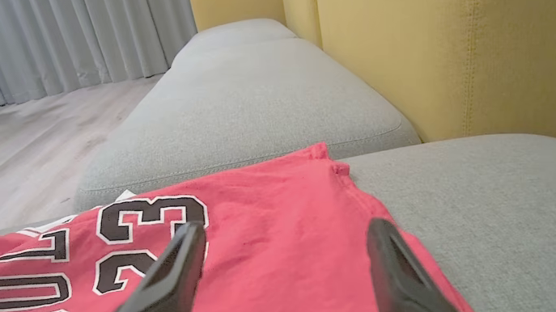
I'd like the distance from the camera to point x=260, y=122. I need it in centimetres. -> 65.1 cm.
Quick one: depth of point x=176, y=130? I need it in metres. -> 0.675 m.
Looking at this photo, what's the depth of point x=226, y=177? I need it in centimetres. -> 36.0 cm.
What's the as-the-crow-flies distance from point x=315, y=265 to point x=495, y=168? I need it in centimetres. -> 21.5 cm.
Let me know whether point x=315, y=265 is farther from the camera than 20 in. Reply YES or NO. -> NO.
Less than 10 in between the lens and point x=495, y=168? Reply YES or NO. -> NO.
